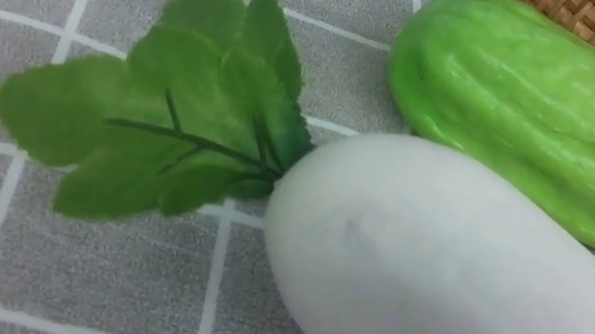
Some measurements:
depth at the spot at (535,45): 0.261 m.
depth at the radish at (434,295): 0.189 m.
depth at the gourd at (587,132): 0.256 m.
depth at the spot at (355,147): 0.208 m.
